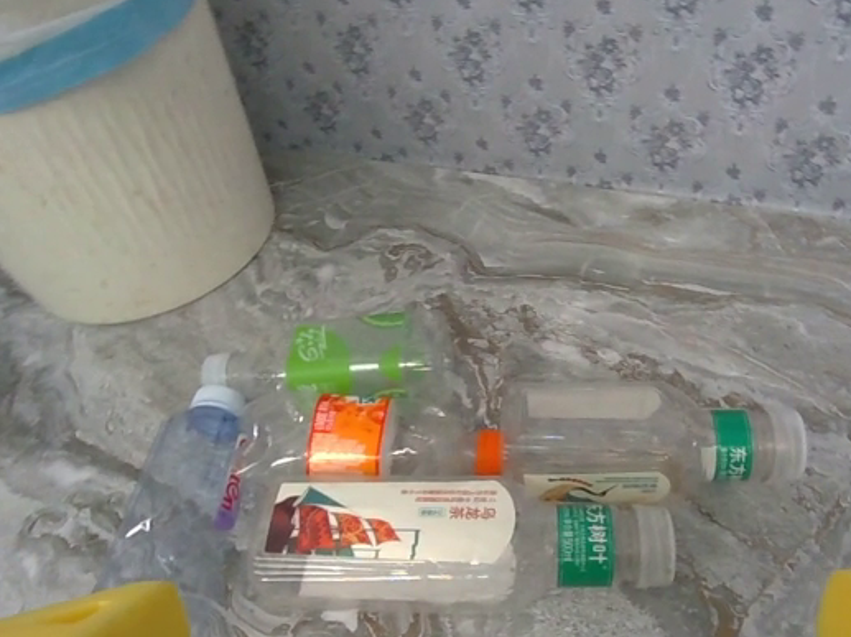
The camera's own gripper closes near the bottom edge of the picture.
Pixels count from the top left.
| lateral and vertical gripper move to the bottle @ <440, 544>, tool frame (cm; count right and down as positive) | -2.6, +13.0 |
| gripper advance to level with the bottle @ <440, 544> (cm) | 16.4 |
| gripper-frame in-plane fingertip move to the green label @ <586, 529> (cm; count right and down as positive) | +4.3, +13.2 |
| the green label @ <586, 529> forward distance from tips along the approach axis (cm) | 17.7 |
